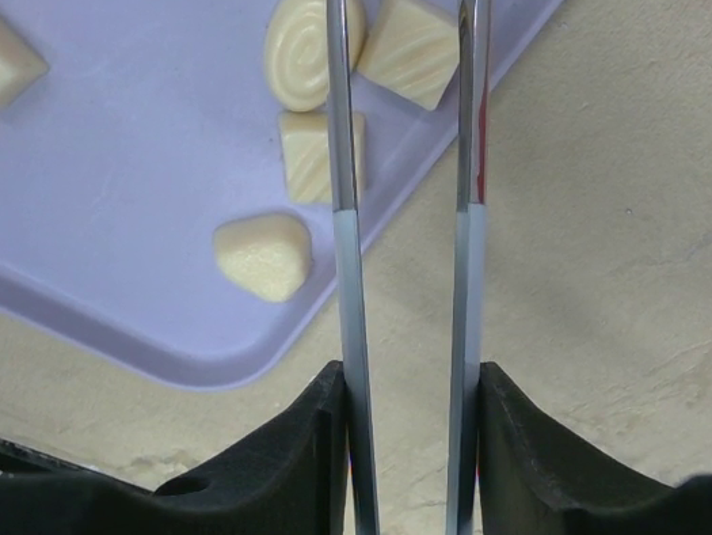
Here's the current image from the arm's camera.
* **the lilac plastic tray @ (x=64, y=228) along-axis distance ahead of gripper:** 6.3 cm
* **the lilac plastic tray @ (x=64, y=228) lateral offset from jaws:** left: 11.8 cm
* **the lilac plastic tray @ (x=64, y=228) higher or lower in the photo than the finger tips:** higher
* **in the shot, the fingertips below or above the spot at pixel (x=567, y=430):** above
